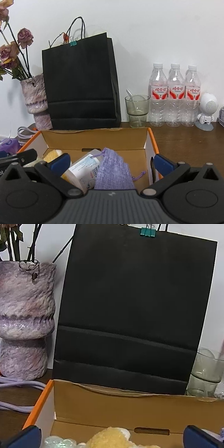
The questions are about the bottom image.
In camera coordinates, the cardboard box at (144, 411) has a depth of 0.317 metres.
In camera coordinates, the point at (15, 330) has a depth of 0.383 metres.
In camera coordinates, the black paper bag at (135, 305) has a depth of 0.378 metres.
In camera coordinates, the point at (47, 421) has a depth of 0.270 metres.
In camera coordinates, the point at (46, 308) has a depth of 0.411 metres.
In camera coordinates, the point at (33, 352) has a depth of 0.425 metres.
